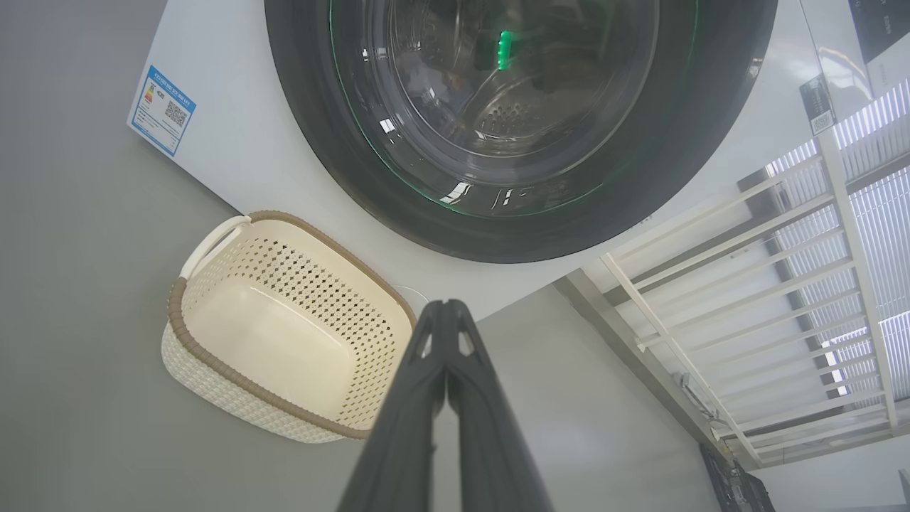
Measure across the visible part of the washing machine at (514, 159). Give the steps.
Actual size ≈ 76.9 cm
Edge pixels: (172, 159), (771, 159)
Size in the image = 771 - 172 = 599 px
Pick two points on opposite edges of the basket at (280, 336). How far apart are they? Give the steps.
Actual size ≈ 23.6 cm
Edge pixels: (244, 420), (325, 236)
Size in the image = sqrt((325 - 244)^2 + (420 - 236)^2) = 201 px
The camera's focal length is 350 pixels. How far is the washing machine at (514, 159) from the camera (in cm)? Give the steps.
Distance = focal length * actual size / size in the image = 350 * 76.9 / 599 = 44.9 cm
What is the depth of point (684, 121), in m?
0.329
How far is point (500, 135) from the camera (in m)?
0.430
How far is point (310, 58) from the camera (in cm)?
34.7
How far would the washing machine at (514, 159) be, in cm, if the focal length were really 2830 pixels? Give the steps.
Distance = focal length * actual size / size in the image = 2830 * 76.9 / 599 = 363.3 cm
